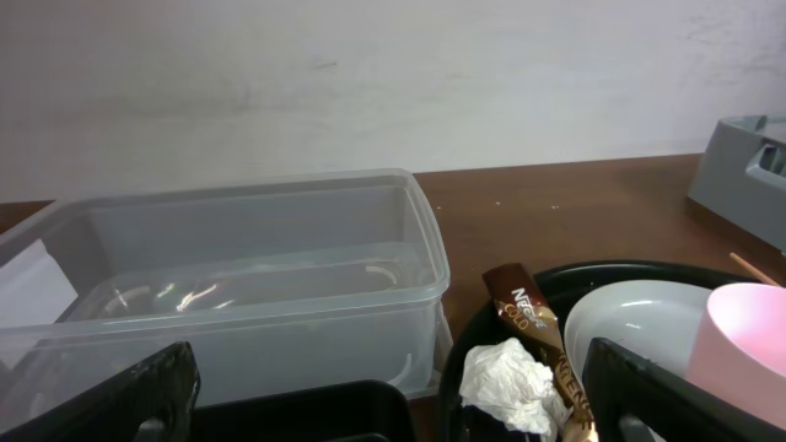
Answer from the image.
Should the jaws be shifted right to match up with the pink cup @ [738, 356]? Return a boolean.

true

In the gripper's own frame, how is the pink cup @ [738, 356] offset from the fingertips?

17.5 cm right, 7.7 cm down, 7.9 cm forward

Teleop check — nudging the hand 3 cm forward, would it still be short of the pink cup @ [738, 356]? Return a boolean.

true

